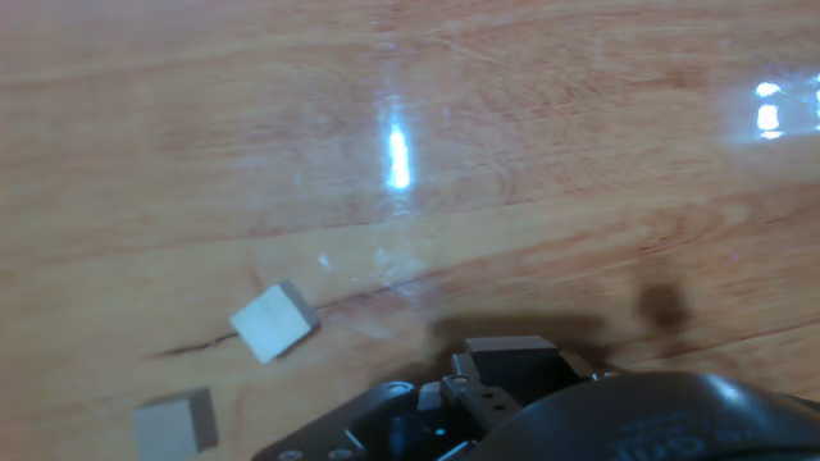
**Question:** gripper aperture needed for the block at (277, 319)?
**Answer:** 3.5 centimeters.

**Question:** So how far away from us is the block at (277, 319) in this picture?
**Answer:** 29.5 centimeters.

